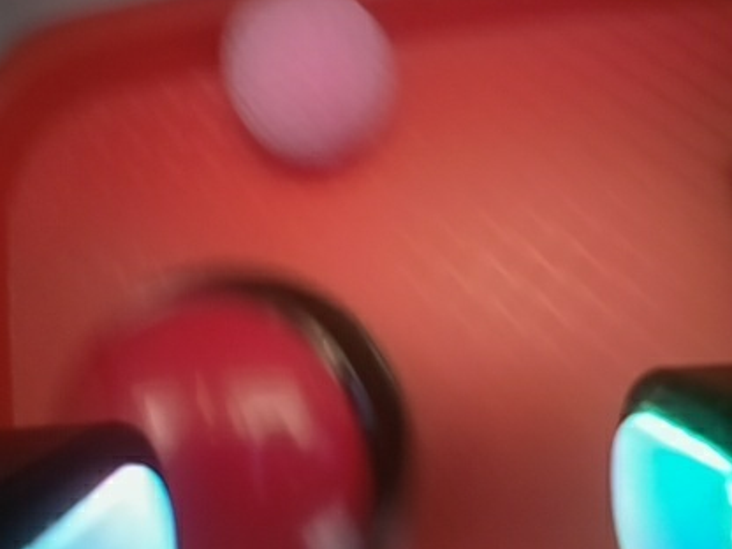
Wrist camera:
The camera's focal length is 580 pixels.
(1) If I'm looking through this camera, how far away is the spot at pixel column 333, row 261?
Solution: 15.2 centimetres from the camera.
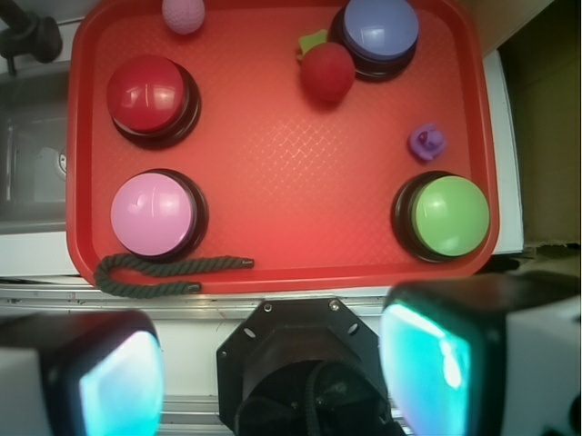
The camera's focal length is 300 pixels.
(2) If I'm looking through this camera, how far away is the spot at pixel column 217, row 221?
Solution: 28.5 centimetres from the camera.
